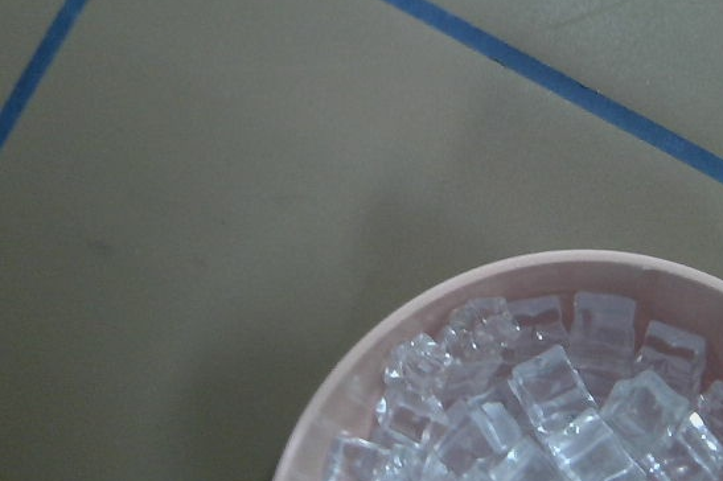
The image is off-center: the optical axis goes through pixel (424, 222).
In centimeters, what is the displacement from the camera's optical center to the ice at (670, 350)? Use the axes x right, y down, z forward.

(9.5, 4.9, 23.5)

